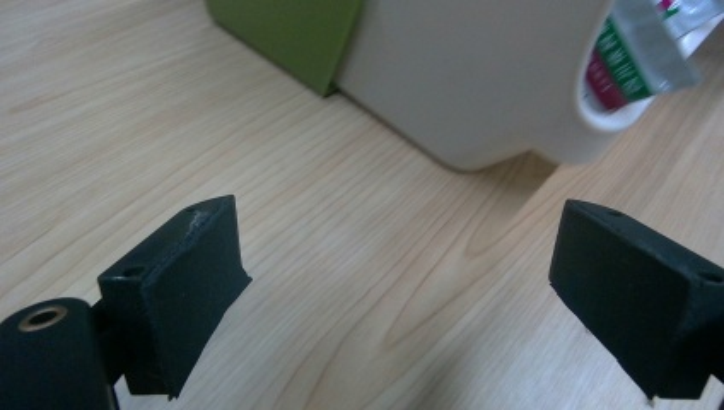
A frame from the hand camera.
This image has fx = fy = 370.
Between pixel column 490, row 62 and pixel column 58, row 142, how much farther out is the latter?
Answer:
roughly 0.059 meters
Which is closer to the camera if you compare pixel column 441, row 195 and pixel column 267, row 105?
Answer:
pixel column 441, row 195
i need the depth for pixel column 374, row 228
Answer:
roughly 0.156 meters
